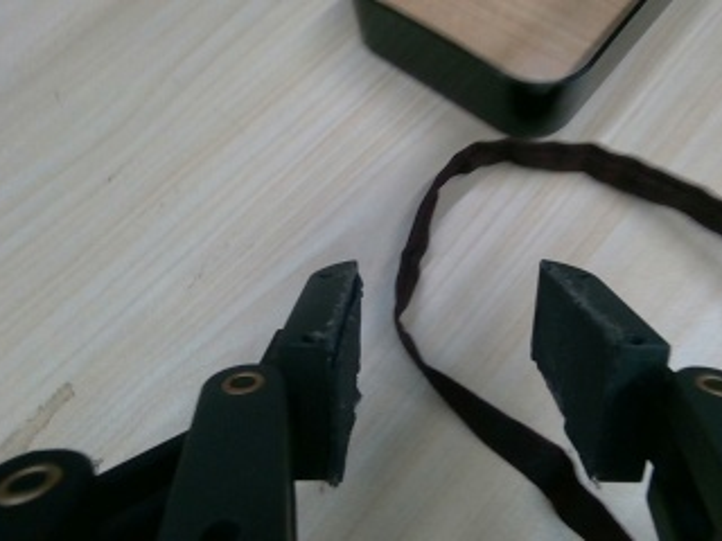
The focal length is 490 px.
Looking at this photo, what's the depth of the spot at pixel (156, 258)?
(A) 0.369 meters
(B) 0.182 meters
(B) 0.182 meters

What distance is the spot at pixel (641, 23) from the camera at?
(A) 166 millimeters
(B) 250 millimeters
(A) 166 millimeters

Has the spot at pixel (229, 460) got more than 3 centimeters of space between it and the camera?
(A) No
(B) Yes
(B) Yes

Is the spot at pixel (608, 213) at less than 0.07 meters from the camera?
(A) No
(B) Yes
(A) No

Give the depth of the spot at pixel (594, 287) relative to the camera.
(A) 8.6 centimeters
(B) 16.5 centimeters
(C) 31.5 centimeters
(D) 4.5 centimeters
(A) 8.6 centimeters

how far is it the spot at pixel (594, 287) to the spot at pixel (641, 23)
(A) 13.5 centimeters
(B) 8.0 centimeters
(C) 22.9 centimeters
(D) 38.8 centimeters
(A) 13.5 centimeters

